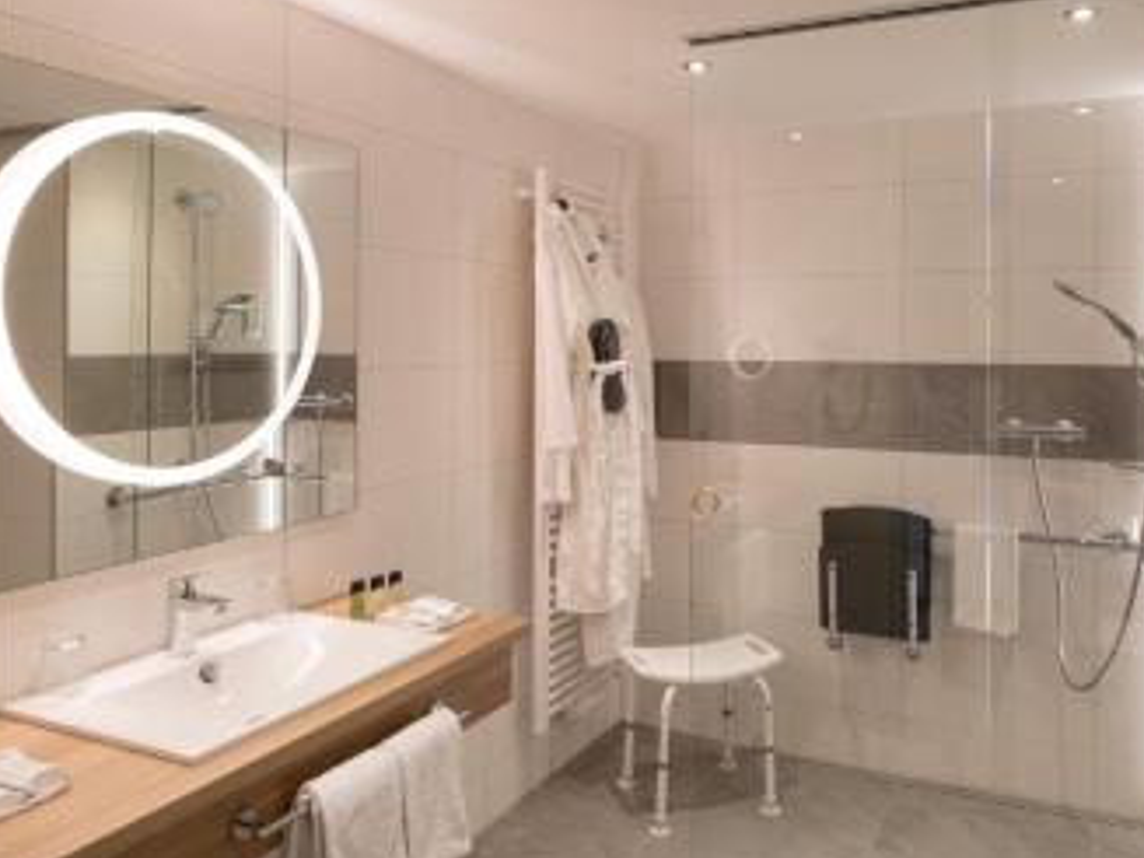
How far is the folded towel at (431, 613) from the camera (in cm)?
216.6
